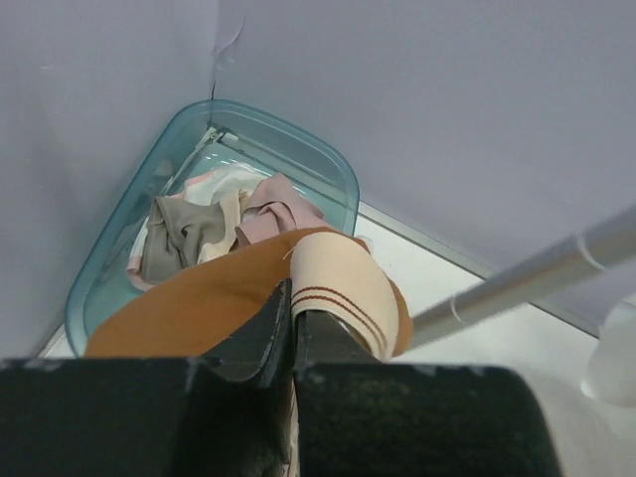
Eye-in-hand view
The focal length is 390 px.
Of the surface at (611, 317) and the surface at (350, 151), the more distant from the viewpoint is the surface at (350, 151).
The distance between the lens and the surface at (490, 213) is 53.8 centimetres.
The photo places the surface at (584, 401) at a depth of 55.7 centimetres.
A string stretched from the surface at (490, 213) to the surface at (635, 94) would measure 21.0 centimetres.
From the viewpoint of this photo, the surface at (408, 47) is 40.0 centimetres away.
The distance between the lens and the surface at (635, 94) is 35.9 centimetres.
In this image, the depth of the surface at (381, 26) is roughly 39.2 centimetres.
